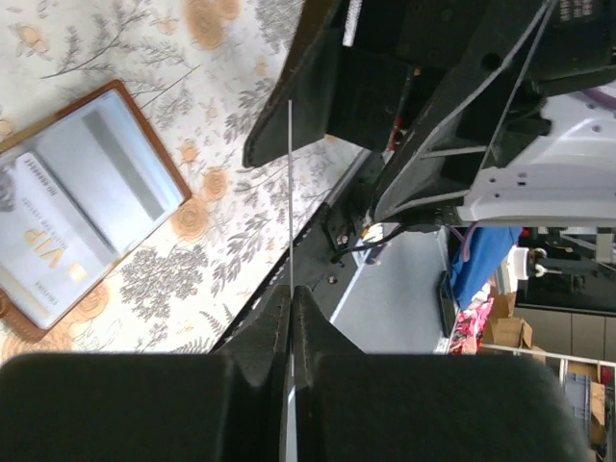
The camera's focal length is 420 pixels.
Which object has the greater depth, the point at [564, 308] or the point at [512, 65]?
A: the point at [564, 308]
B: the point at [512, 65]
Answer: A
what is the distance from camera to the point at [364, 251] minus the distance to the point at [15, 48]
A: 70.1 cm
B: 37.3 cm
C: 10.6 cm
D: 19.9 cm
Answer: B
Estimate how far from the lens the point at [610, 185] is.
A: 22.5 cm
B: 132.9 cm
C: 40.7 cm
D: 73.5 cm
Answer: C
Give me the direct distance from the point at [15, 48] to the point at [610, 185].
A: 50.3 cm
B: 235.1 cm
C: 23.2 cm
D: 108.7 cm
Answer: A
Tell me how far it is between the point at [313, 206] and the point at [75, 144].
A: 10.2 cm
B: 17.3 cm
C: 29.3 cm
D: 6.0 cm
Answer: C
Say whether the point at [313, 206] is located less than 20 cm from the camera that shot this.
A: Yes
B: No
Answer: B
